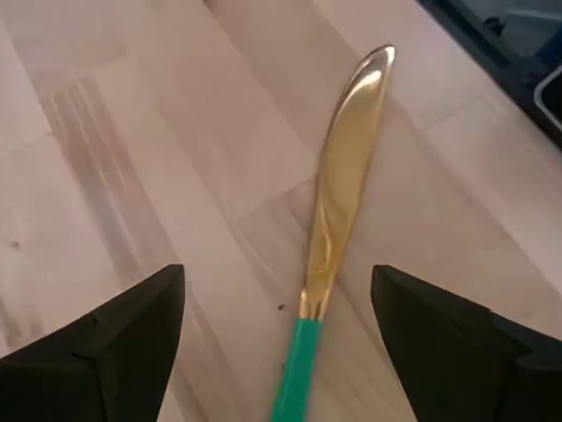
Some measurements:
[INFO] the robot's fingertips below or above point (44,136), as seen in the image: below
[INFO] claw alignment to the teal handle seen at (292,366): right: 0.4 centimeters; down: 3.8 centimeters
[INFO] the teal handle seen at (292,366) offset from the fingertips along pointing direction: 0.8 centimeters
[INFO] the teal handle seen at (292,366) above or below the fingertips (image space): below
